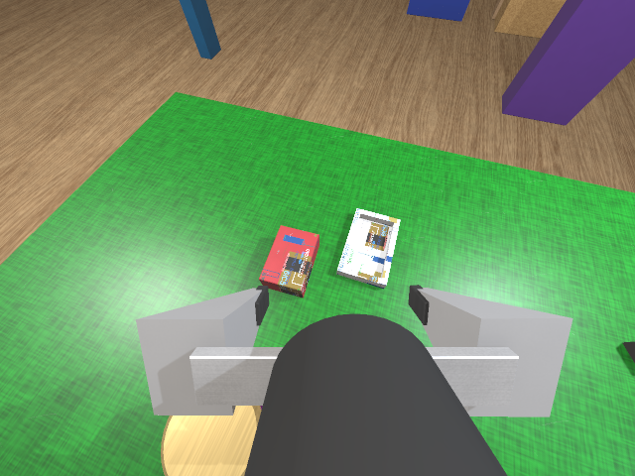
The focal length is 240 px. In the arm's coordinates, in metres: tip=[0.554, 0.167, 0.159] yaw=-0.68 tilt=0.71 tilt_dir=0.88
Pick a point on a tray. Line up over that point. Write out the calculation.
Tray: pixel (369, 248)
Going straight down, the gripper lands at: (328, 332)
Offset right in the image ~ 0.064 m
Offset up in the image ~ 0.117 m
Image right, in the arm's axes = (cos(yaw), sin(yaw)) = (cos(-0.68), sin(-0.68)) = (0.778, -0.629)
Image up, in the arm's axes = (-sin(yaw), cos(yaw)) = (0.629, 0.778)
Move = offset right * image right + offset up * image up = 0.064 * (0.778, -0.629) + 0.117 * (0.629, 0.778) = (0.123, 0.051) m
Goal = tip + move = (0.554, 0.167) + (0.123, 0.051) = (0.677, 0.218) m
Length of the move = sqrt(0.123**2 + 0.051**2) = 0.133 m
Lined up to begin with (within 0.02 m)? 0.133 >= 0.02, so no
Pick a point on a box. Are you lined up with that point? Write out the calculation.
Box: pixel (291, 261)
Going straight down, the gripper lands at: (328, 332)
Offset right in the image ~ -0.048 m
Offset up in the image ~ 0.083 m
Image right, in the arm's axes = (cos(yaw), sin(yaw)) = (cos(-0.68), sin(-0.68)) = (0.778, -0.629)
Image up, in the arm's axes = (-sin(yaw), cos(yaw)) = (0.629, 0.778)
Move = offset right * image right + offset up * image up = -0.048 * (0.778, -0.629) + 0.083 * (0.629, 0.778) = (0.015, 0.095) m
Goal = tip + move = (0.554, 0.167) + (0.015, 0.095) = (0.569, 0.262) m
Length of the move = sqrt(0.015**2 + 0.095**2) = 0.096 m
Lined up (within 0.02 m)? 0.096 >= 0.02, so no
